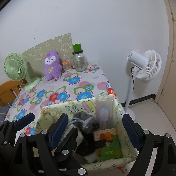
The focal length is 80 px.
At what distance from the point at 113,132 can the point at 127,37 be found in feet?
2.356

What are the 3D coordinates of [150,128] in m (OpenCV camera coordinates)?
(0.768, 0.499, 0.729)

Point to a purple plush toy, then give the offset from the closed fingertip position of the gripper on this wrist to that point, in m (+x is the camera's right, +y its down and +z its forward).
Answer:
(52, 65), offset (-0.262, -0.203, 0.402)

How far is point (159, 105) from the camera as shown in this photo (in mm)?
918

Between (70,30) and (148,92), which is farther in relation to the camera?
(148,92)

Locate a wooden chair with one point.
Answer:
(4, 92)

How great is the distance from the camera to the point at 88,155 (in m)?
0.138

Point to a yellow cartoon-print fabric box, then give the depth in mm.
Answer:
(128, 147), 98 mm

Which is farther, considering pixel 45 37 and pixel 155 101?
pixel 155 101

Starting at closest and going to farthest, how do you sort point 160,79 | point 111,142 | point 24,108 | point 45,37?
point 111,142 < point 24,108 < point 45,37 < point 160,79

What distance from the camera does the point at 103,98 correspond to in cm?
19.2

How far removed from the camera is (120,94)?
0.915 m

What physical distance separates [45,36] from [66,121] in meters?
0.667

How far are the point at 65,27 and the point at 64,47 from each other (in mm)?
169

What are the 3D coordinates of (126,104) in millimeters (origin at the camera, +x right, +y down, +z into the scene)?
(429, 181, 838)

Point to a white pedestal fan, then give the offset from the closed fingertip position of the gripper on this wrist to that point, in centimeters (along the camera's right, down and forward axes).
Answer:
(144,66), offset (40.8, -21.2, 38.0)

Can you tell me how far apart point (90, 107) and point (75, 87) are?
0.231 meters

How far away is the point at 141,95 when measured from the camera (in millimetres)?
987

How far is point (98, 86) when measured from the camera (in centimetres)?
39.0

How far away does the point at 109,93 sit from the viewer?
33.8 cm

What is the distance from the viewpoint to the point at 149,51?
0.481 m

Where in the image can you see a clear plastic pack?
[104,108]
